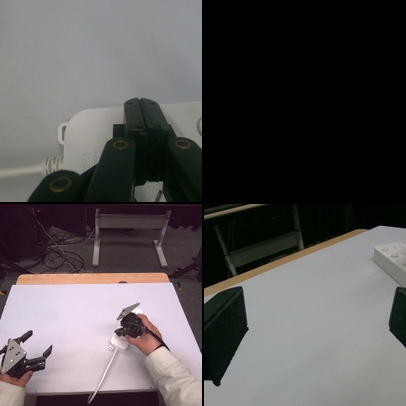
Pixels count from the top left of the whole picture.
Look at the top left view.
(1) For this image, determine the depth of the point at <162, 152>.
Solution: Looks like 0.070 meters.
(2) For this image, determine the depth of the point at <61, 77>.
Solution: Looks like 0.162 meters.
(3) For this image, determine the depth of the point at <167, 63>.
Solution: Looks like 0.156 meters.
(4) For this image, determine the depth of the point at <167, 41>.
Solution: Looks like 0.162 meters.
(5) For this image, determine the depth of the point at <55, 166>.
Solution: Looks like 0.120 meters.
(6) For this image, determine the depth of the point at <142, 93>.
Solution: Looks like 0.151 meters.
